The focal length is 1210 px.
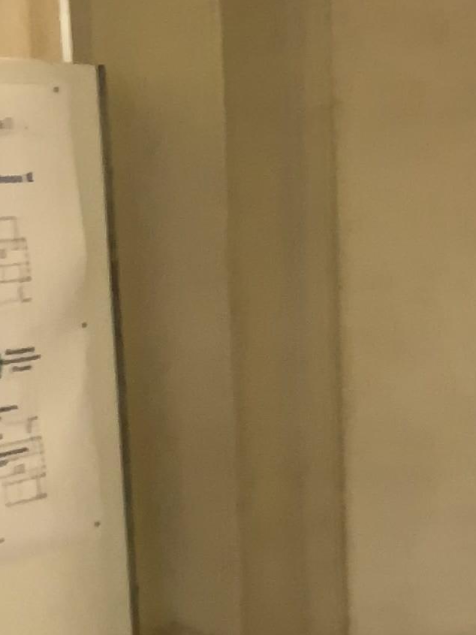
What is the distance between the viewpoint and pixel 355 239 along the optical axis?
10.4 ft

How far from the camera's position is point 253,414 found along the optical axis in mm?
3304

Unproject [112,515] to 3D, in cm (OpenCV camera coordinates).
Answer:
(-36, 57, 347)

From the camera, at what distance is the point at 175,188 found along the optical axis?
3356 millimetres

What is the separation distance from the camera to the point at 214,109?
3.19 m

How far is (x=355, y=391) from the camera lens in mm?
3201

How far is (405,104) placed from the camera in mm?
3209

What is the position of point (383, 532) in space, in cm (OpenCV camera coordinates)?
(39, 58, 326)

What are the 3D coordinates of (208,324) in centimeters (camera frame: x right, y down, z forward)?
(-8, 2, 329)

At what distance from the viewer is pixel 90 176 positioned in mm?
3342

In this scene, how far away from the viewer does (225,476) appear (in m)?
3.33

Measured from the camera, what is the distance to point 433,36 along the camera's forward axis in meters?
3.23
